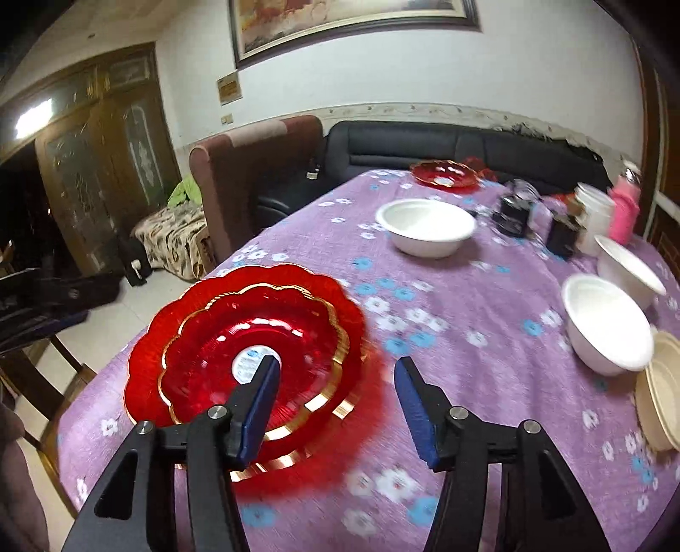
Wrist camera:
Q: I need the actual distance from the point at (177, 267) to the point at (334, 165), not the on-screen one.
A: 52.1 inches
Q: I want the one farther from the camera, the point at (432, 198) or the point at (334, 165).
A: The point at (334, 165)
Q: is the point at (428, 187) closer than 10 inches to the camera
Write 1 for yes and 0 for no.
A: 0
Q: Give me the depth of the point at (445, 99).
A: 45.3 inches
Q: Please identify which of the point at (177, 267) and the point at (460, 488) is nearest the camera.
A: The point at (460, 488)
Q: Using depth, how far is the point at (428, 187) from the point at (445, 99)?
A: 47.9 inches
